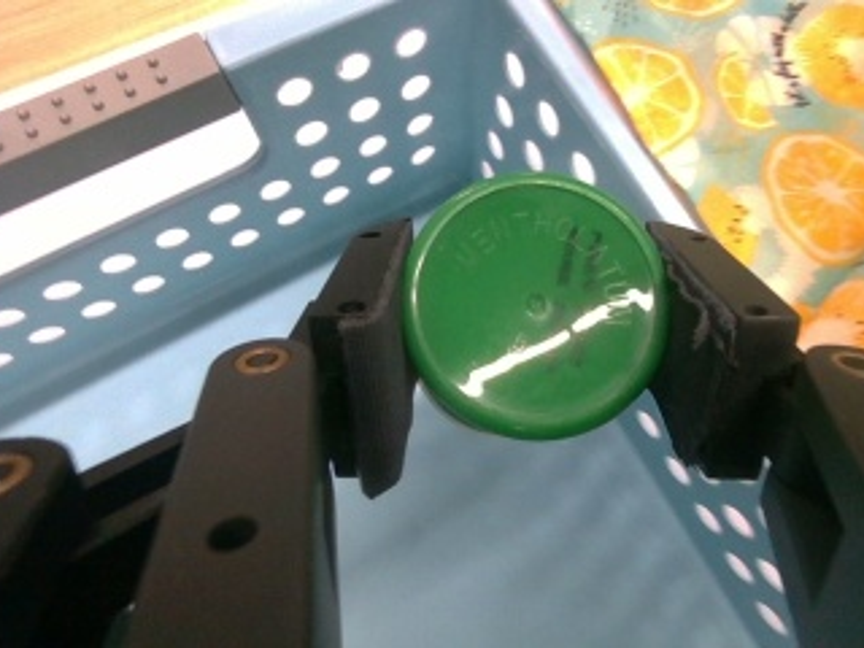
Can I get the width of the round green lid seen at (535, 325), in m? about 0.035 metres
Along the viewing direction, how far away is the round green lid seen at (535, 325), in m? about 0.079 metres
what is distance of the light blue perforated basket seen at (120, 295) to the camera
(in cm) about 16.3 centimetres
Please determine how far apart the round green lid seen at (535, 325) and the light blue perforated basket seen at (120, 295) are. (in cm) about 13.8 centimetres
